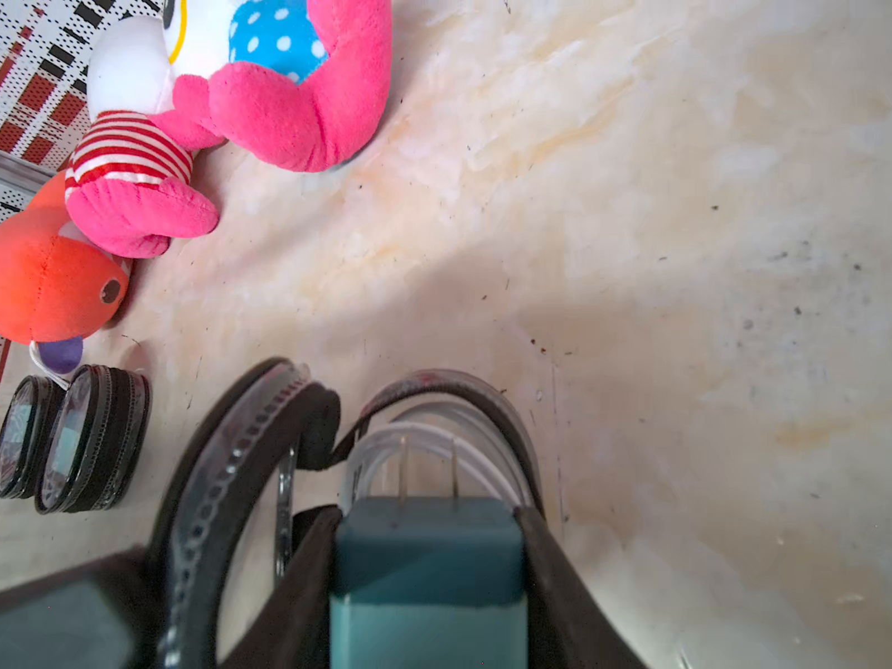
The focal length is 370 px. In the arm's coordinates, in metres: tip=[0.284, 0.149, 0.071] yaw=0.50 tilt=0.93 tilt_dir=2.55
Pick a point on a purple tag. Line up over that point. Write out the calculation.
Purple tag: pixel (60, 353)
Where the gripper would land: (427, 542)
Error right in the picture ≈ -0.376 m
Error up in the picture ≈ 0.100 m
Picture right, in the arm's axes = (cos(yaw), sin(yaw)) = (cos(0.50), sin(0.50)) = (0.878, 0.479)
Picture up, in the arm's axes = (-sin(yaw), cos(yaw)) = (-0.479, 0.878)
Move = error right × picture right + error up × picture up = -0.376 × (0.878, 0.479) + 0.100 × (-0.479, 0.878) = (-0.378, -0.092) m
Target = tip + move = (0.284, 0.149) + (-0.378, -0.092) = (-0.094, 0.057) m
Distance to move = √((-0.378)² + (-0.092)²) = 0.389 m
Lined up before the move (within 0.02 m)? 0.389 ≥ 0.02, so no
